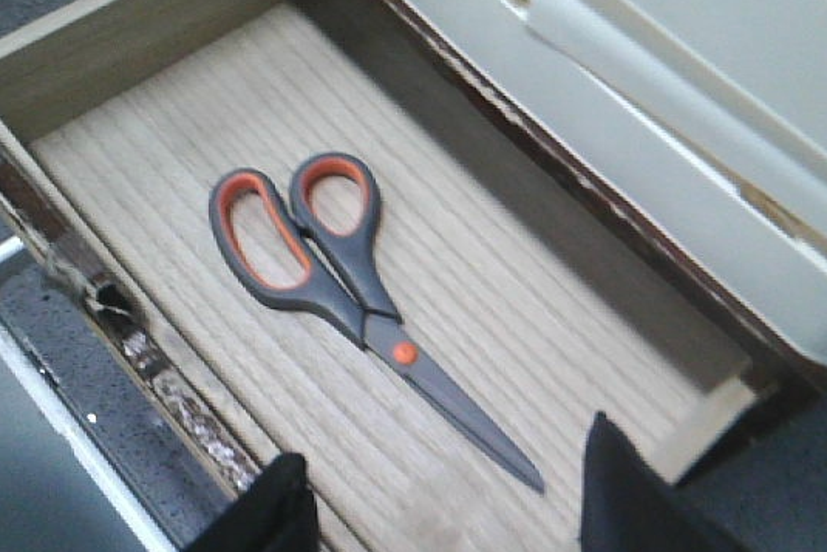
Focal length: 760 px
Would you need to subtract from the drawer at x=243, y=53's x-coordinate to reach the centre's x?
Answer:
No.
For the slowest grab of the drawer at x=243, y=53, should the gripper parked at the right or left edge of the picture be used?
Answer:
Right.
